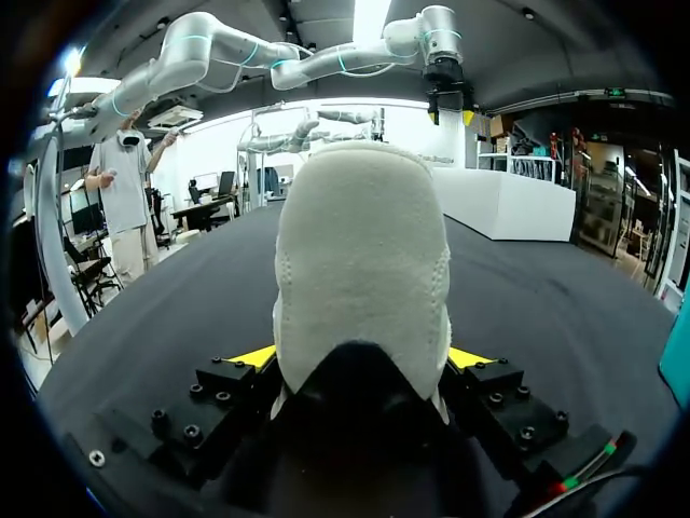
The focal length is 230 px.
How far from the camera would you say the point at x=250, y=137 is in feet?
Answer: Around 5.0 feet.
Give me the range from the camera to the point at x=477, y=287. In feet, please.
Answer: Around 0.8 feet.
Depth of the point at x=401, y=377 from the viewer in feet?
Answer: Around 0.2 feet.
distance camera the point at x=403, y=93
In feet, please.
Answer: Around 11.8 feet.
please estimate depth for the point at x=246, y=112
In feet, please.
Answer: Around 11.6 feet.
Estimate the distance from the camera to the point at x=544, y=267. In feet, please.
Answer: Around 0.9 feet.
